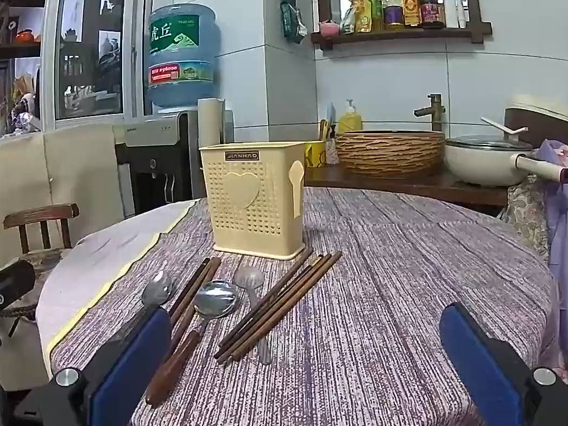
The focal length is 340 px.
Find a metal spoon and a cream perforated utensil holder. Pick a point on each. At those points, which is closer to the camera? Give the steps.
Metal spoon: at (247, 278), depth ~ 37.8 cm
Cream perforated utensil holder: at (253, 182), depth ~ 43.3 cm
Compare the depths: 37.8 < 43.3
Closer: metal spoon
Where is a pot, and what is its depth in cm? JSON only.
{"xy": [483, 160], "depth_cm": 79.6}
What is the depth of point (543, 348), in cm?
24.9
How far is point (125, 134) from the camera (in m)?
1.103
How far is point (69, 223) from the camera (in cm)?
95.1
